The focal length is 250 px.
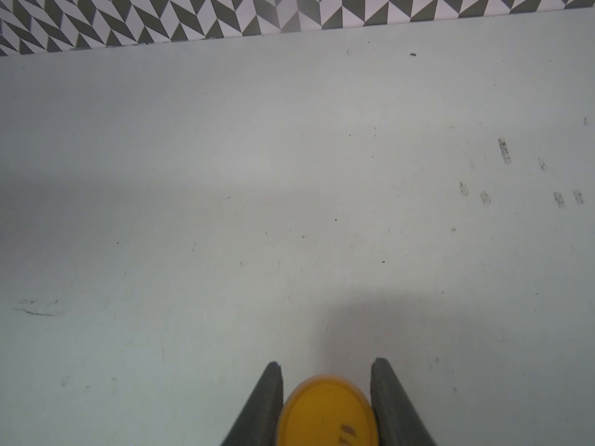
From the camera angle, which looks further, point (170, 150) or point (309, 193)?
point (170, 150)

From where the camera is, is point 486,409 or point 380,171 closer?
point 486,409

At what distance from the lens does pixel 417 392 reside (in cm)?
10.9

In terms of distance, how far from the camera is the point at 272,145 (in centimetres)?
20.9

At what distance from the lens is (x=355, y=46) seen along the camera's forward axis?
270 mm

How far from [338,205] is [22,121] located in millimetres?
361

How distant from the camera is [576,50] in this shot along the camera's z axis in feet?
0.70

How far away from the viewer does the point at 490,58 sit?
0.23m

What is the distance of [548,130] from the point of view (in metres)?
0.17

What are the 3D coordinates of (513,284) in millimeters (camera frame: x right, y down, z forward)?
(116, 31, 125)

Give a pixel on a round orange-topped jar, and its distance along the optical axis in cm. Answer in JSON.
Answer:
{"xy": [327, 414], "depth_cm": 8.2}

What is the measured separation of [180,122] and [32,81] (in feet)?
0.83

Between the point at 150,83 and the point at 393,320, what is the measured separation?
13.30 inches

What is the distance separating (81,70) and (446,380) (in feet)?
1.58

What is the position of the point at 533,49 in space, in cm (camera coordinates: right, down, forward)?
(22.0, -15.1, 22.4)

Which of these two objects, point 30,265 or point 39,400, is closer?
point 39,400

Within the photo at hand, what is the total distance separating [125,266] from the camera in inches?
6.78

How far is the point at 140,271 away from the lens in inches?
6.61
